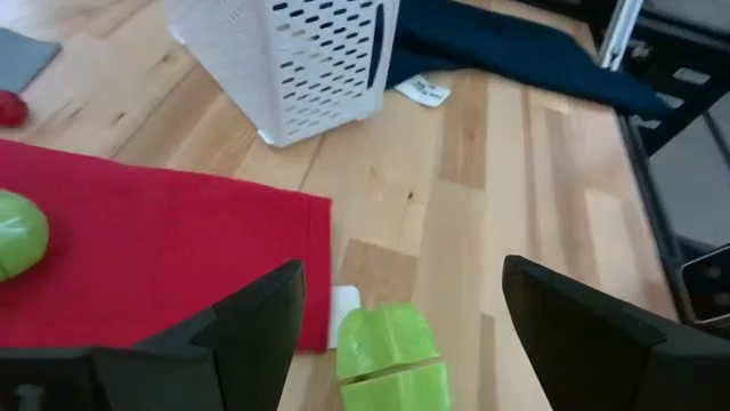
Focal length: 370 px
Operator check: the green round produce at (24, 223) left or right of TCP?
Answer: left
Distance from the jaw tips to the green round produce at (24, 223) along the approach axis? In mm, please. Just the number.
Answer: 60
